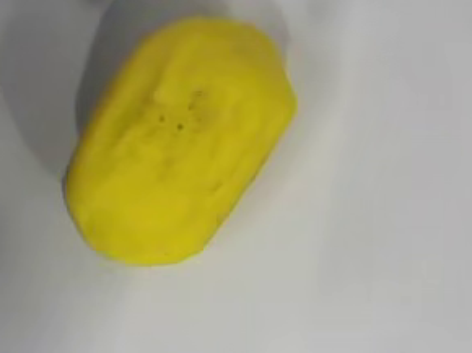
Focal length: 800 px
- physical length of the yellow lemon (centimetres): 6.6
- the yellow lemon aperture needed (centimetres): 4.0
